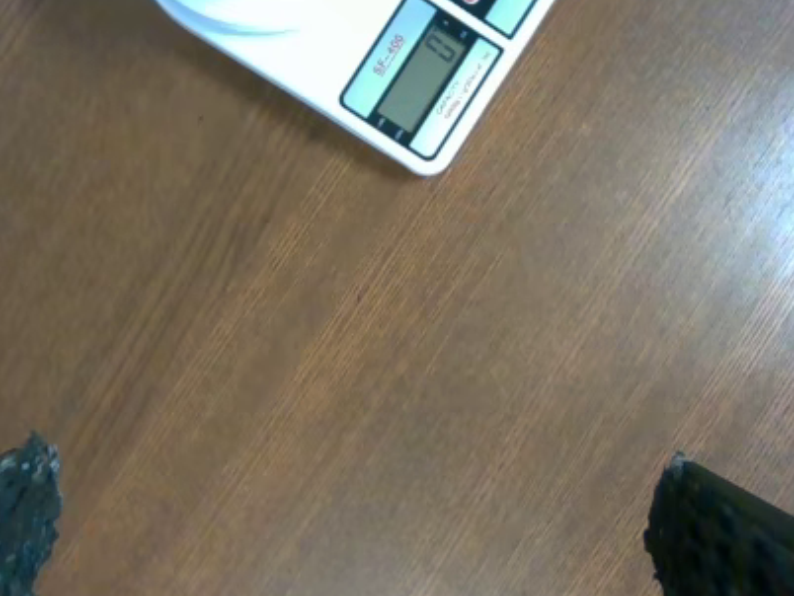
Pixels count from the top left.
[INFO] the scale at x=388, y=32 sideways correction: right: 1.2 cm
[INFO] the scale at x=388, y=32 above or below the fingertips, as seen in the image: above
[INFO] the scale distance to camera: 31.5 cm
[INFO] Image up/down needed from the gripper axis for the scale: up
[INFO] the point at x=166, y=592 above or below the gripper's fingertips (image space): below
